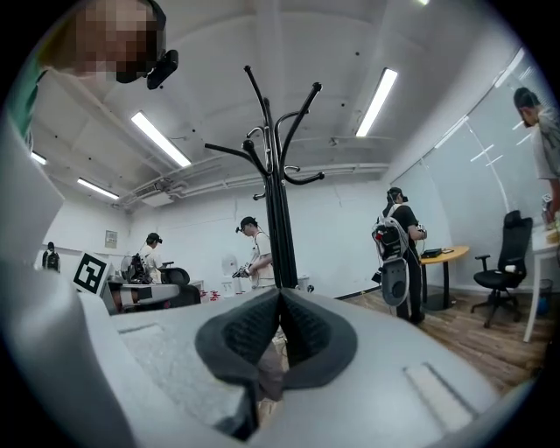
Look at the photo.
What distance separates the point at (220, 158) from the camera? Report lengths in m.
2.74
From the viewpoint of this shot, is the point at (302, 206) under 1.3 meters away? (yes/no)
No
Determine whether the point at (389, 151) is positioned at a distance of less than 1.2 meters from the camera. (yes/no)
No
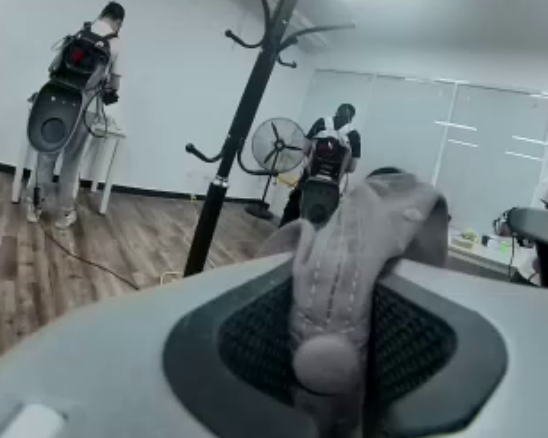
What distance separates the point at (406, 149) from the camera? Report lengths in m.
2.96
From the viewpoint of this shot, is the point at (391, 126) under 1 meter away? (yes/no)
No
Determine whether the point at (468, 16) is positioned at a distance of less than 1 meter from the camera. (yes/no)
No
